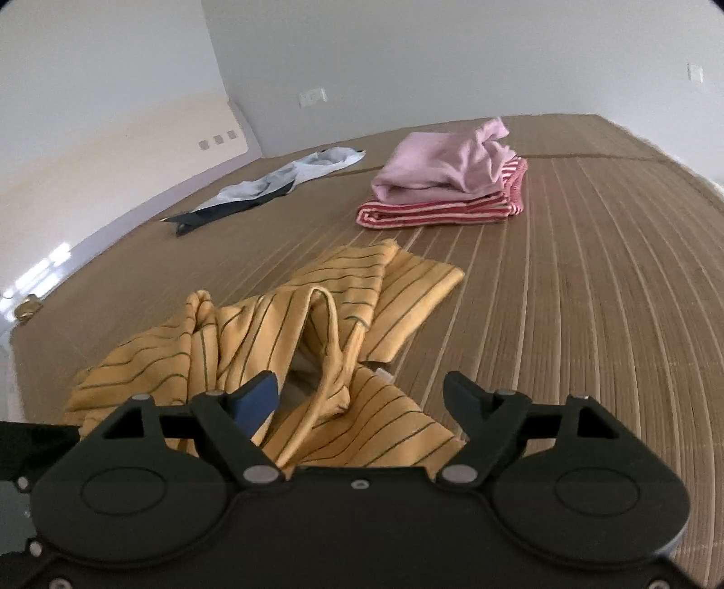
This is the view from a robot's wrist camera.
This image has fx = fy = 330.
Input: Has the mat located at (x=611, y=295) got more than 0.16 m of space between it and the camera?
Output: Yes
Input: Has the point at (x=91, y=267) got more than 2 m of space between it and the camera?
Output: No
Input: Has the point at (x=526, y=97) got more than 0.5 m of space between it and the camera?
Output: Yes
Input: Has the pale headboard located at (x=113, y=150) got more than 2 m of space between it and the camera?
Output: No
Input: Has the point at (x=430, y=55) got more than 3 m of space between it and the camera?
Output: No
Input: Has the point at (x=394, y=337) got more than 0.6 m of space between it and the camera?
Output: No
